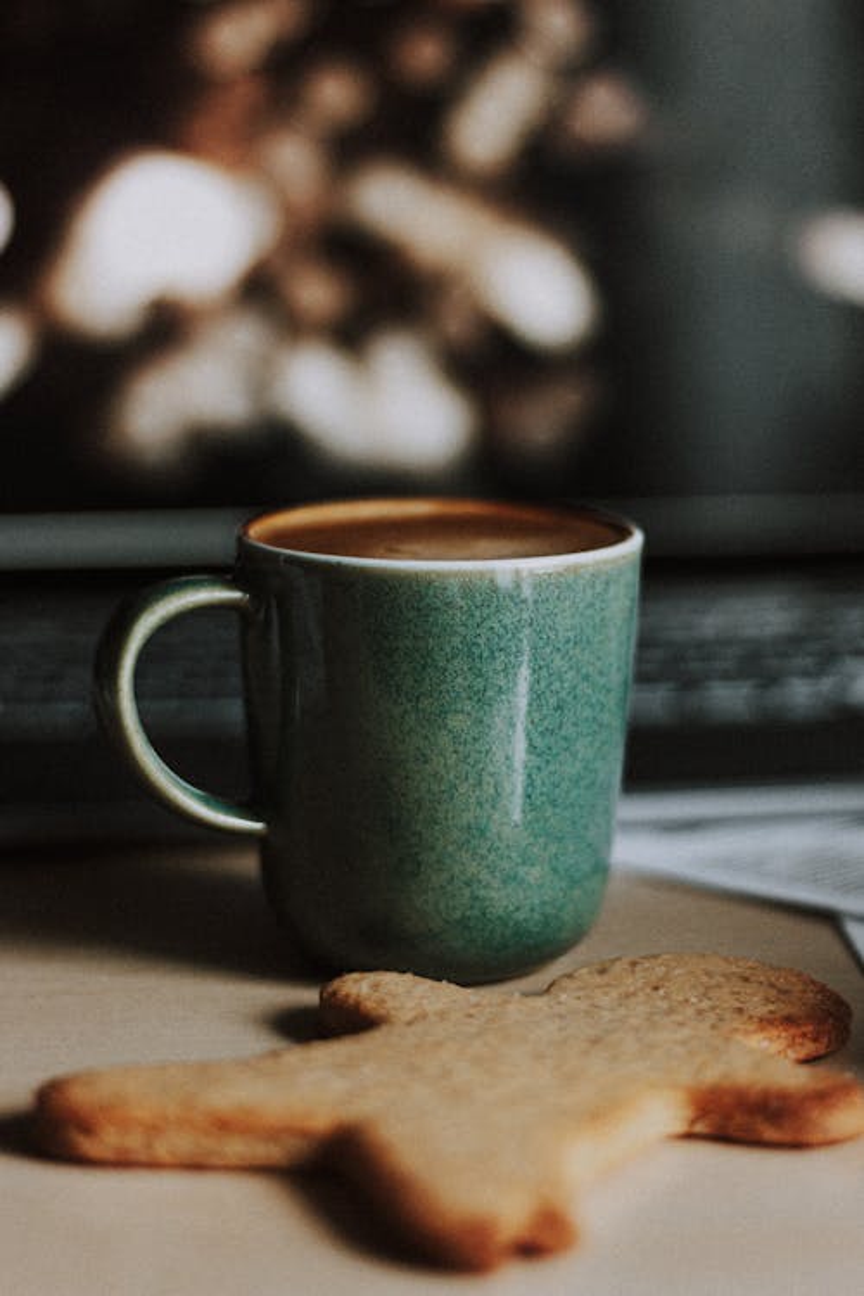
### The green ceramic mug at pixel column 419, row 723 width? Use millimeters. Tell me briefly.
Something like 98 millimetres.

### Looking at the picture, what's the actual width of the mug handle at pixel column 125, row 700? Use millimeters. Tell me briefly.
I'd put it at 36 millimetres.

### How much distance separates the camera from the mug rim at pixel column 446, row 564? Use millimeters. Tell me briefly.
Estimated at 480 millimetres.

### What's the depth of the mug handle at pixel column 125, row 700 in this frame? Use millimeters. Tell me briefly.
499 millimetres from the camera.

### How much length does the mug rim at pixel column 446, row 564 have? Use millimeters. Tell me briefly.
Maybe 83 millimetres.

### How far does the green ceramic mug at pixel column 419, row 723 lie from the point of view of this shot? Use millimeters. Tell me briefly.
Depth: 489 millimetres.

